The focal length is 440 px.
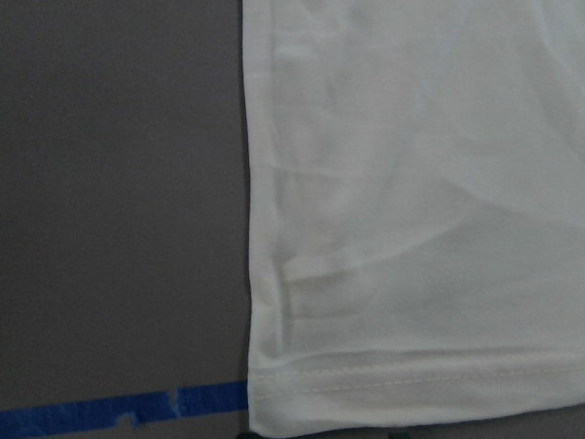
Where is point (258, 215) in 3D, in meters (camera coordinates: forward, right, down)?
(0.156, -0.012, -0.002)

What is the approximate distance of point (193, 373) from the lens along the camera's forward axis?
0.504 feet

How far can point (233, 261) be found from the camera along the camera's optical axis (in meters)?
0.156

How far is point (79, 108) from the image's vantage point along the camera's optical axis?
5.95 inches

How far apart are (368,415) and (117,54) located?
15.6 centimetres

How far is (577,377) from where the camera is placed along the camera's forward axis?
0.559ft

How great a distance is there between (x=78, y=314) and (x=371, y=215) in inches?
4.25

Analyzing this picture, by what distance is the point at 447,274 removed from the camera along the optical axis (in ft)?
0.539

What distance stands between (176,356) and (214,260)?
0.035 meters

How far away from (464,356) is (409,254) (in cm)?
4.4

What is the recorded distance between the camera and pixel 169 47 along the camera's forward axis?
0.509 feet

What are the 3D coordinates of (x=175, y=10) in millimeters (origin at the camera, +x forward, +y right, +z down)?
(156, -41, -74)

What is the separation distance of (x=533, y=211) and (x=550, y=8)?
8.0 cm

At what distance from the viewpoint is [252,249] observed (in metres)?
0.156

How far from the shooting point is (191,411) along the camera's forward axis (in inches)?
6.03

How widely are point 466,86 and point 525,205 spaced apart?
0.051 metres

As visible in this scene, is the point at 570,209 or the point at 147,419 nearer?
the point at 147,419

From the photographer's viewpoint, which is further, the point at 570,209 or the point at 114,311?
the point at 570,209

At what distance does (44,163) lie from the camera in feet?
0.490

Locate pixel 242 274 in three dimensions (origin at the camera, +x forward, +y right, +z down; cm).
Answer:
(15.6, -1.8, 2.0)
